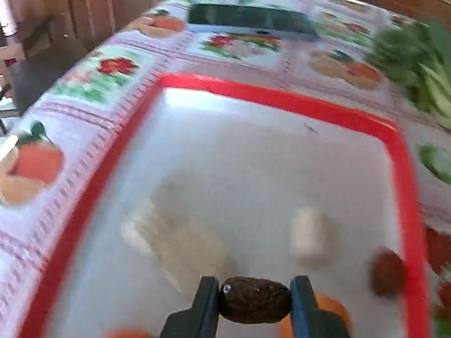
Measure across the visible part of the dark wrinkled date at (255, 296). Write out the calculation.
Real size ≈ 1.7 cm
Edges: (254, 323), (257, 278)
Apparent size = √((257 - 254)² + (323 - 278)²) = 45 px
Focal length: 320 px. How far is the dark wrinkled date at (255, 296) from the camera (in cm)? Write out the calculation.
Distance = focal length · real size / apparent size = 320 · 1.7 / 45 = 12.1 cm
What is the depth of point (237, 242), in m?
0.194
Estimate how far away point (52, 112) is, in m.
0.232
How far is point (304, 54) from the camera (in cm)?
34.4
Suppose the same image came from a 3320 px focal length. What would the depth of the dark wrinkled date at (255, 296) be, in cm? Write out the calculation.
Distance = focal length · real size / apparent size = 3320 · 1.7 / 45 = 125.4 cm
